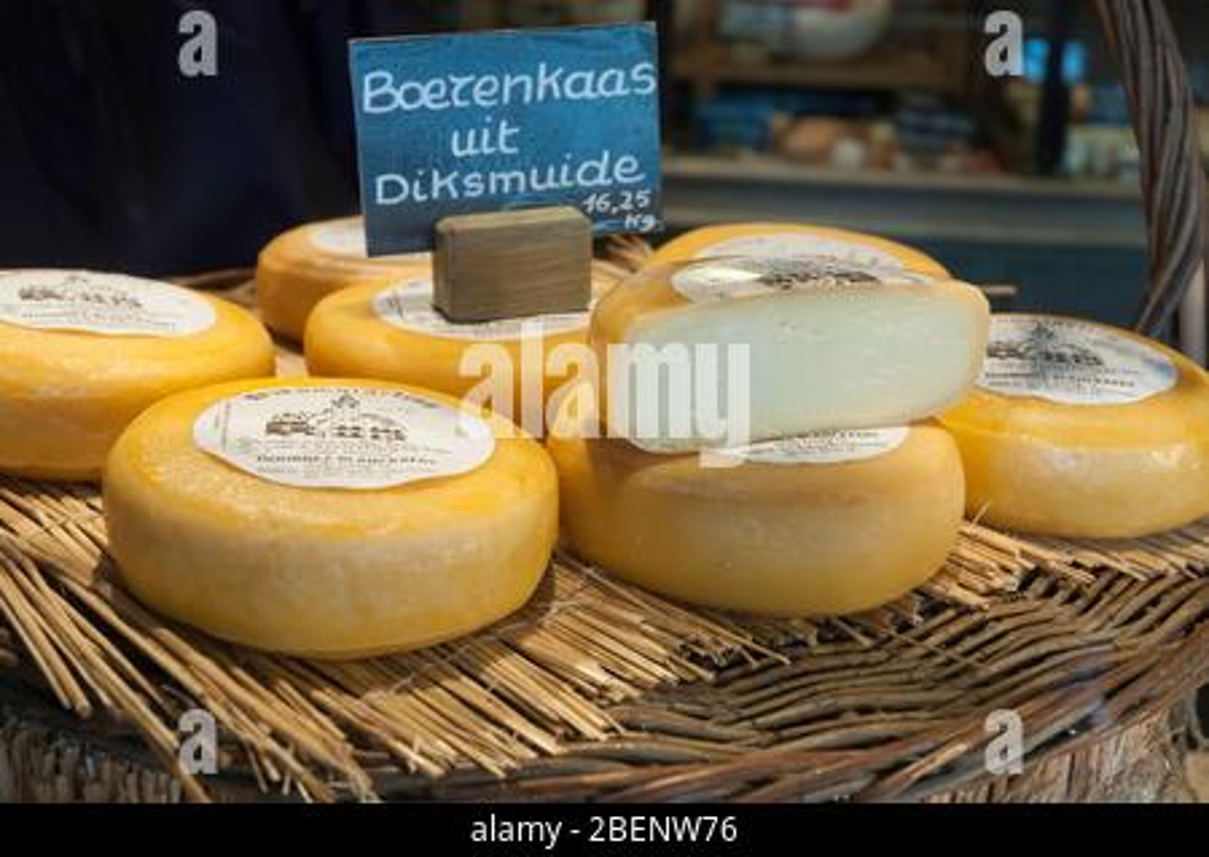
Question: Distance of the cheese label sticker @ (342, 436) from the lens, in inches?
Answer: Approximately 38.8 in.

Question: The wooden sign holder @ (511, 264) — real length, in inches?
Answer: Maybe 3.0 in.

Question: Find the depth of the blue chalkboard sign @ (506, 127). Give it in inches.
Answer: Roughly 44.5 in.

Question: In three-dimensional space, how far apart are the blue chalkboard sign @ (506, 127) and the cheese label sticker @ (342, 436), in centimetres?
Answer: Close to 22.0 cm.

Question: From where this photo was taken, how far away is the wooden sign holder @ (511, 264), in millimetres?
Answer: Its depth is about 1130 mm.

